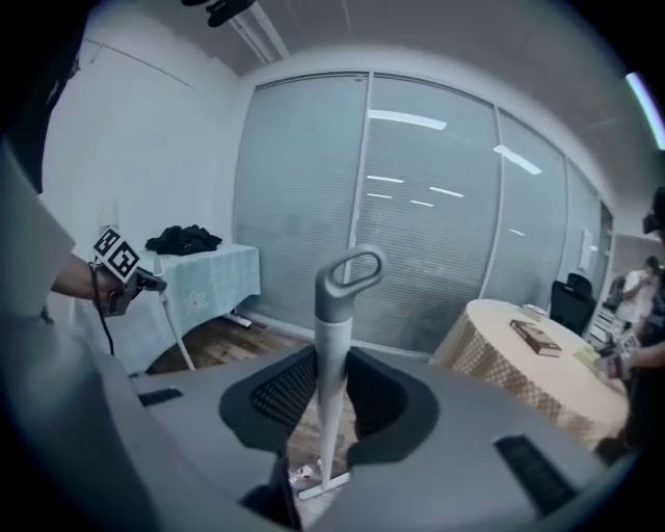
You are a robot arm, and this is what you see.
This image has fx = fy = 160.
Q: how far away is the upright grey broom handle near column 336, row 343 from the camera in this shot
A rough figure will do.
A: 10 centimeters
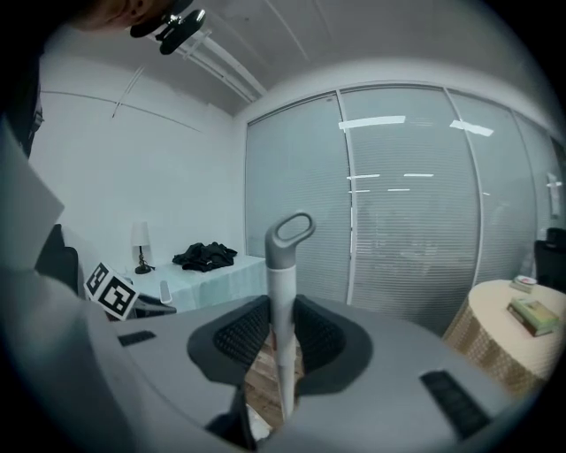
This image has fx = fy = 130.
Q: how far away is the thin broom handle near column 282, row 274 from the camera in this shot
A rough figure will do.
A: 10 centimeters
